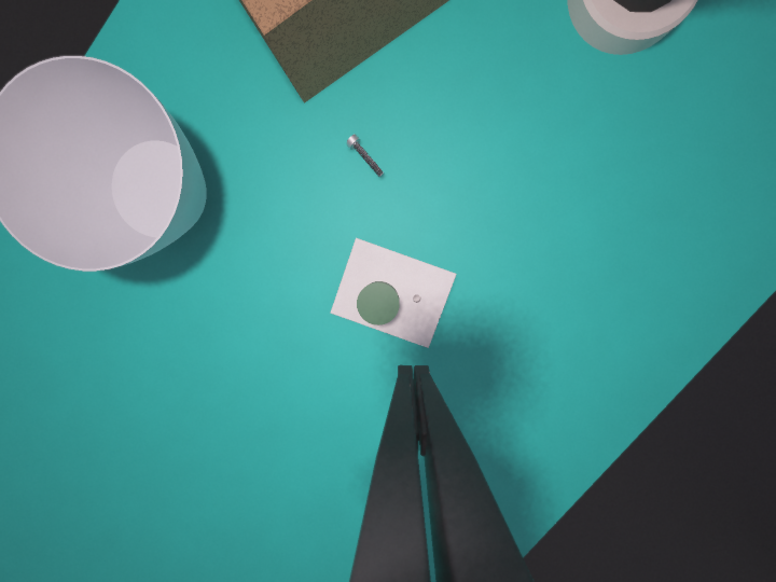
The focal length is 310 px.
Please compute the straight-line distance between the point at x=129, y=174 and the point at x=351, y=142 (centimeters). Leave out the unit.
19.2
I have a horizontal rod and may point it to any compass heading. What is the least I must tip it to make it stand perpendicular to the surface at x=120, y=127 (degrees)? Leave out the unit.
26
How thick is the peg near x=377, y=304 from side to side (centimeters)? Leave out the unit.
3.3
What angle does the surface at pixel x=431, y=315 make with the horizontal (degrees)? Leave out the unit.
0
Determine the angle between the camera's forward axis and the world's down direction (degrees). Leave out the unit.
6
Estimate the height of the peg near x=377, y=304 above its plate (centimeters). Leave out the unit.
1.9
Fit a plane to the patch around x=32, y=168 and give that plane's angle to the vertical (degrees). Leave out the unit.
20
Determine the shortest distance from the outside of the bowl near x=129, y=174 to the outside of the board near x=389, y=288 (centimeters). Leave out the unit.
11.8
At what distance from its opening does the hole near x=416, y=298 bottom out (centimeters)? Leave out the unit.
0.9
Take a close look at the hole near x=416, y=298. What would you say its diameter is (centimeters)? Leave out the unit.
0.7
